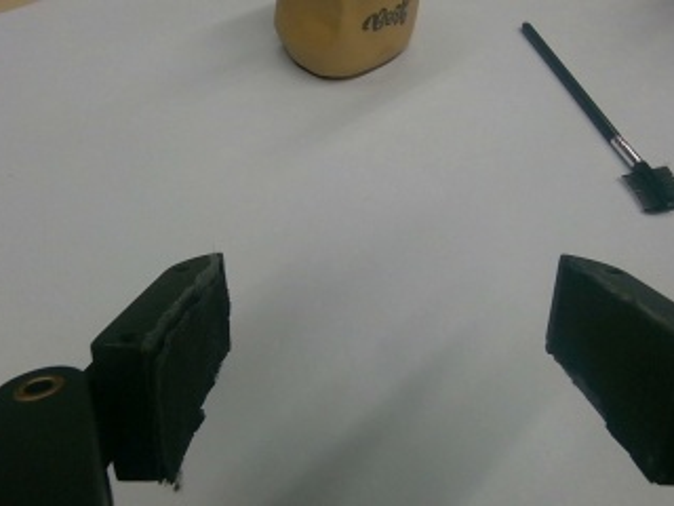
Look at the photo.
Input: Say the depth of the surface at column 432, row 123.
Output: Approx. 252 mm.
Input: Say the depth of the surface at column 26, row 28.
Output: Approx. 299 mm.
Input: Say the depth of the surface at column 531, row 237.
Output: Approx. 209 mm.
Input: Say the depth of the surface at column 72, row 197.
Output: Approx. 219 mm.
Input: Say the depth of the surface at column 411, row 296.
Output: Approx. 190 mm.
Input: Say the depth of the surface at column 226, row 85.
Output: Approx. 267 mm.
